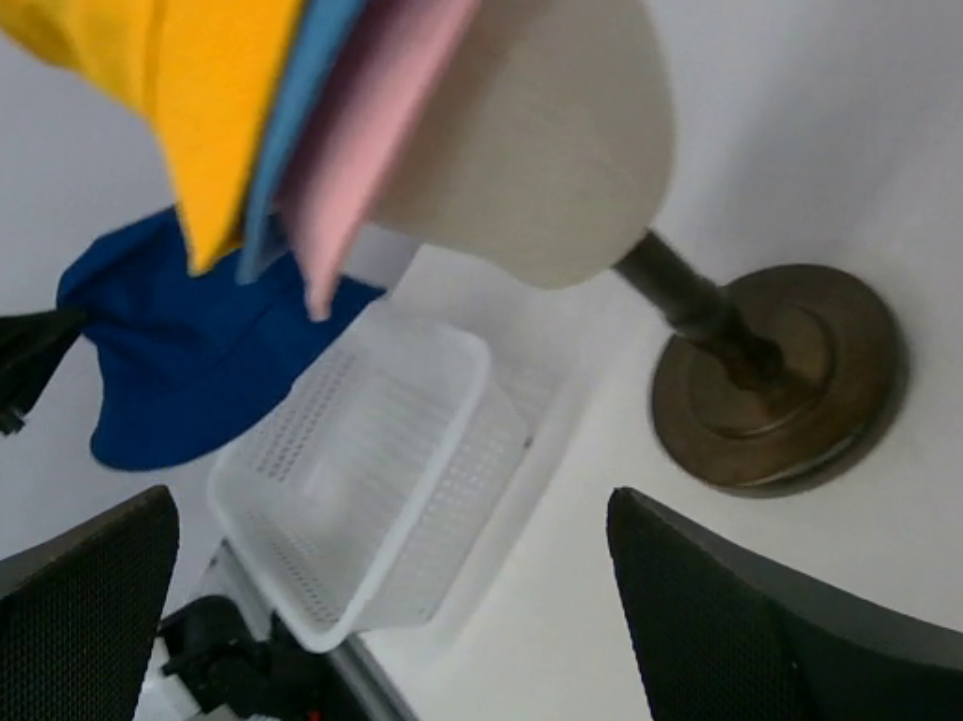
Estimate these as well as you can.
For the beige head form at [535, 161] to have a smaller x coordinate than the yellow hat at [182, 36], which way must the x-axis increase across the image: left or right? Left.
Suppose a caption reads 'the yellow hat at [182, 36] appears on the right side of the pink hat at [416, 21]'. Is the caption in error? Yes.
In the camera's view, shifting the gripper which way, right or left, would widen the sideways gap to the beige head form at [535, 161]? Left.
